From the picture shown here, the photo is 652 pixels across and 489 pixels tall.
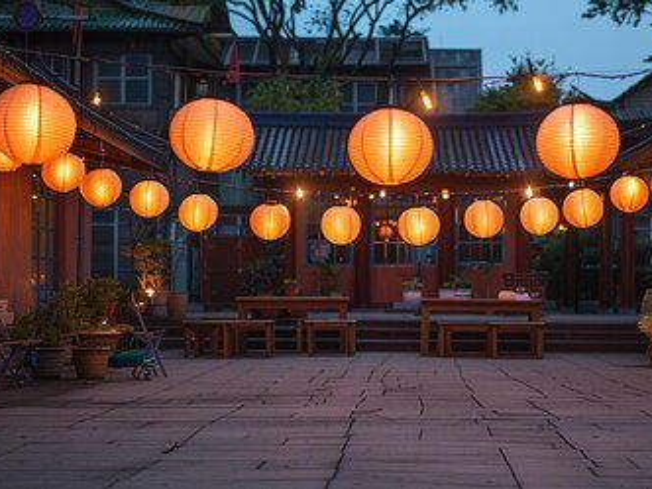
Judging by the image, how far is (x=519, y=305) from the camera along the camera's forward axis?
1596 centimetres

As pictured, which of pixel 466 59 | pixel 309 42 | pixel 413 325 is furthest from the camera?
pixel 466 59

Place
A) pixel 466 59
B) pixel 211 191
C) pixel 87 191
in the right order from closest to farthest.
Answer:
pixel 87 191, pixel 211 191, pixel 466 59

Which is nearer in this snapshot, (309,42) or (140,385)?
(140,385)

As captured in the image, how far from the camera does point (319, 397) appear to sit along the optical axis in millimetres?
10047

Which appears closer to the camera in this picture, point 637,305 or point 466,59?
point 637,305

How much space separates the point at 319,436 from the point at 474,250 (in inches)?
574

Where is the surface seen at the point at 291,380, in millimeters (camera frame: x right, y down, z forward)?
(-338, 1341, 12014)

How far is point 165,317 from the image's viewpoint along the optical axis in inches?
735

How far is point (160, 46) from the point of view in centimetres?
2554

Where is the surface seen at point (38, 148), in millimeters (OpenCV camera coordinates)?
(-2118, -710, 9082)

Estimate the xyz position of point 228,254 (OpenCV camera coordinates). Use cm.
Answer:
(-193, 20, 2433)

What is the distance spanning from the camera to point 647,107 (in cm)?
2920

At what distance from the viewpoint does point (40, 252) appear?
1513cm

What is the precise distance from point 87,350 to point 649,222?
16536 millimetres

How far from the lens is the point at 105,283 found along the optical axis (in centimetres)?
1399

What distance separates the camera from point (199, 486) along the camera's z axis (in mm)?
5587

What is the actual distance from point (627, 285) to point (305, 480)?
56.8 feet

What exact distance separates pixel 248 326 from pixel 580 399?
267 inches

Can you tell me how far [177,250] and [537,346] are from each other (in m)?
11.6

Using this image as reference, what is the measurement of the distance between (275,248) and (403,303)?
4.51 m

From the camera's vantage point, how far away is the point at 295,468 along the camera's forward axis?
6.07 meters

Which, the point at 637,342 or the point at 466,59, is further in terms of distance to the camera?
the point at 466,59
